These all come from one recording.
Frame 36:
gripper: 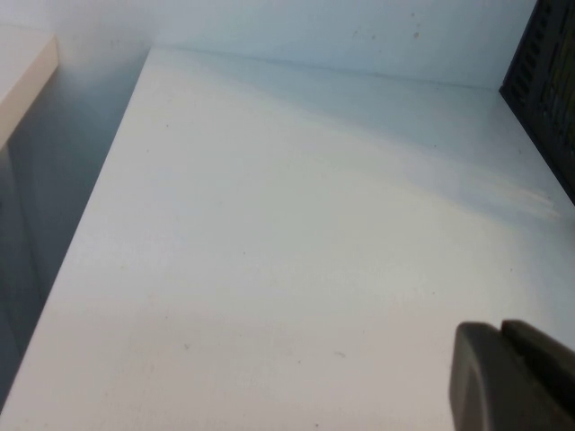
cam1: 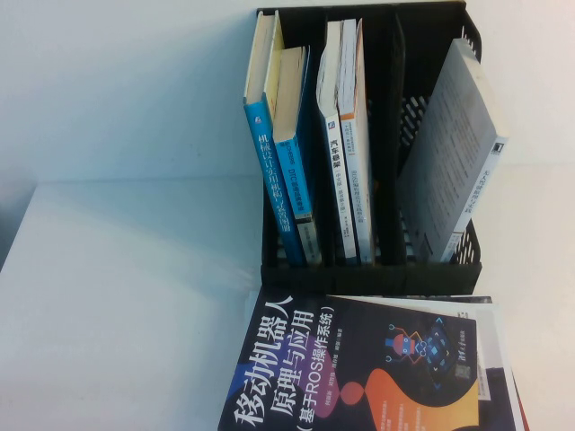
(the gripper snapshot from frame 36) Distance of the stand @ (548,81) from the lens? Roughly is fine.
20 inches
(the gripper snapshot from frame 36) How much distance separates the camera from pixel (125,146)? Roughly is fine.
16 inches
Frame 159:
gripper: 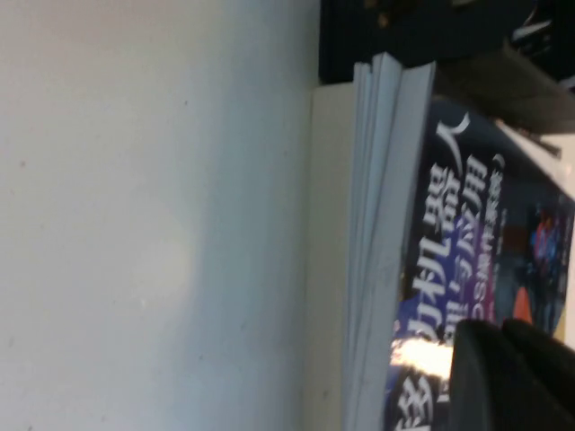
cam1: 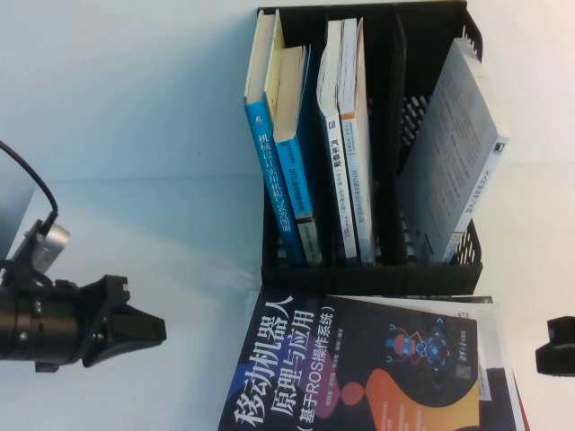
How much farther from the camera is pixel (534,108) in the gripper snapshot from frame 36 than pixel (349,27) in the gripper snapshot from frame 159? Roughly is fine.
10 inches
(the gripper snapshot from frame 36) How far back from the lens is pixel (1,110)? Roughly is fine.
18 inches
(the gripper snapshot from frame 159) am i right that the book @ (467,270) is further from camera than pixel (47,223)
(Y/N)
Y
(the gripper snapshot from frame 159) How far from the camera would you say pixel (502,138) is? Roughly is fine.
12 inches
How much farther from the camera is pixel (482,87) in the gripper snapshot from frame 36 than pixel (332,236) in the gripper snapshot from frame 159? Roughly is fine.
13 inches
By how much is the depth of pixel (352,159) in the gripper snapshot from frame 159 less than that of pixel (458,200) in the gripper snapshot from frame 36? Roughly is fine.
7 inches
